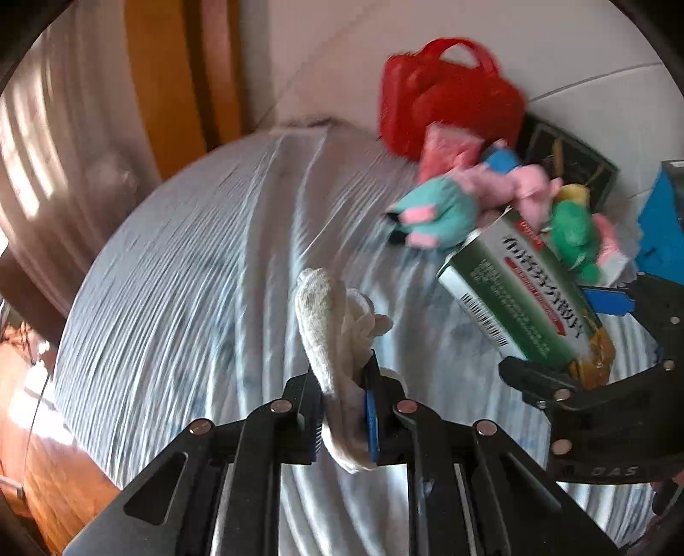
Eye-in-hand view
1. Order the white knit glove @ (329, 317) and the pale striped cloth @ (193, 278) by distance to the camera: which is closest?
It's the white knit glove.
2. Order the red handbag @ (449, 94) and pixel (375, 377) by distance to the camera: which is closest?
It's pixel (375, 377).
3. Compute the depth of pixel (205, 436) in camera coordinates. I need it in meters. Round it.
That's 0.06 meters.
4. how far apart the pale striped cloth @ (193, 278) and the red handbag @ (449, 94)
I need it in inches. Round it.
Around 20 inches.
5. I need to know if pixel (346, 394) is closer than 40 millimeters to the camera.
No.
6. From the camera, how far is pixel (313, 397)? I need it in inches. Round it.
3 inches from the camera.
